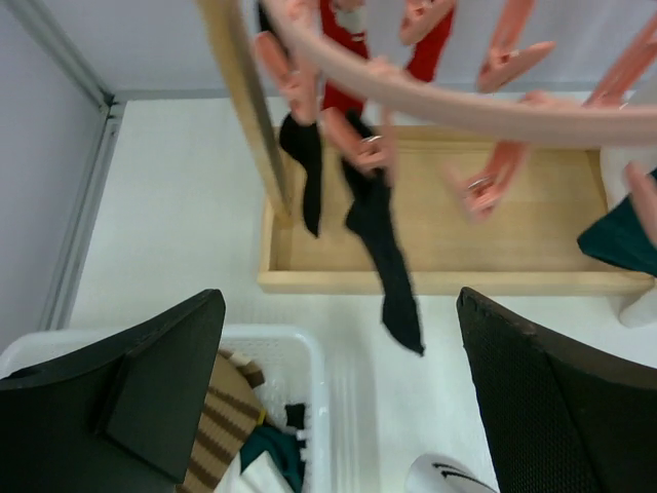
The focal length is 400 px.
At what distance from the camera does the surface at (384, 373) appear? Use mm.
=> 494 mm.
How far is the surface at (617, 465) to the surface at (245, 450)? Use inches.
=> 17.0 in.
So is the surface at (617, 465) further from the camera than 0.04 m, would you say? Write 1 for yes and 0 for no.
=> 1
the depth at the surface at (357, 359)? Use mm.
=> 502 mm.
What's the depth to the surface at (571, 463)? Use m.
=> 0.075 m.
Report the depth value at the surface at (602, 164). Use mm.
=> 547 mm.
